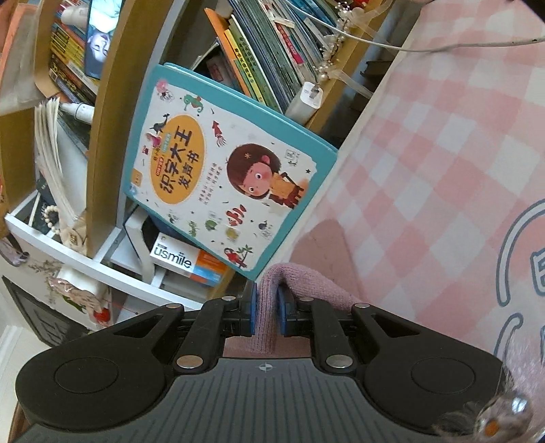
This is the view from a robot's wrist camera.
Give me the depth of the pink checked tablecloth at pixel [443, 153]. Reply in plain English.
Depth: 12.3cm.
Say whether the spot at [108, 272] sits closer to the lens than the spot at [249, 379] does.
no
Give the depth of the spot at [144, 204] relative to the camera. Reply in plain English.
It's roughly 40.7cm from the lens.
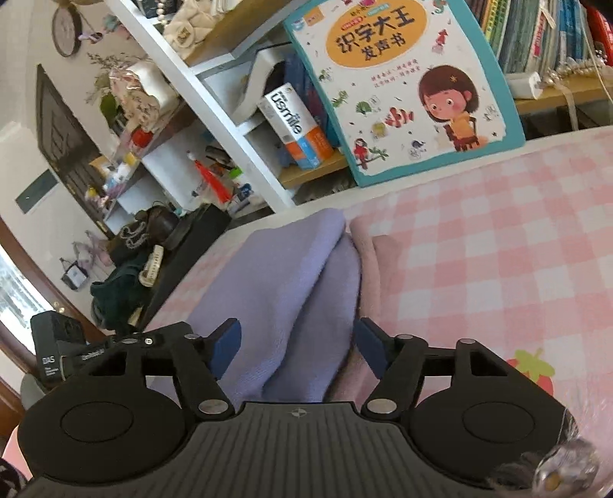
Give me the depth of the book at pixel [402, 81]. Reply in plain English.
Depth: 28.2cm.
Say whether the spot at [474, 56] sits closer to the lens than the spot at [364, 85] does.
yes
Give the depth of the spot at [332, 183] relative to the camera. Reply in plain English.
It's roughly 48.3cm from the lens.
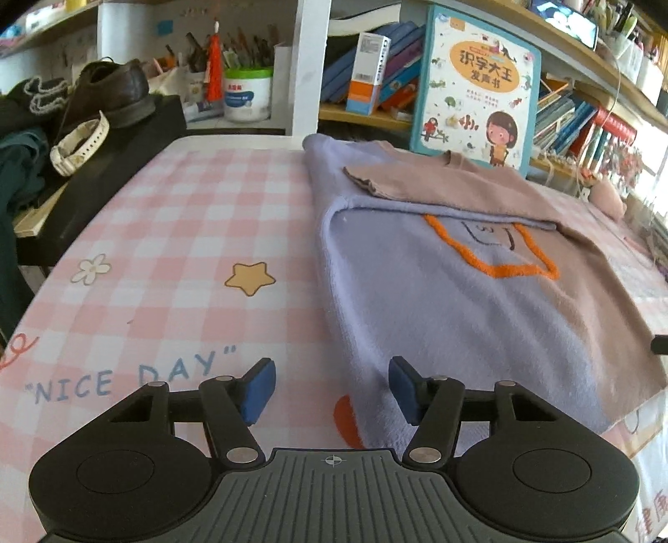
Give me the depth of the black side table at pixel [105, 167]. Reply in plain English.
Depth: 26.6cm.
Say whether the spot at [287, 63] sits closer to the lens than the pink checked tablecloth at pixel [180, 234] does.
no
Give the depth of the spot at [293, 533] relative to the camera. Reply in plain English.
It's roughly 4.0cm from the lens.
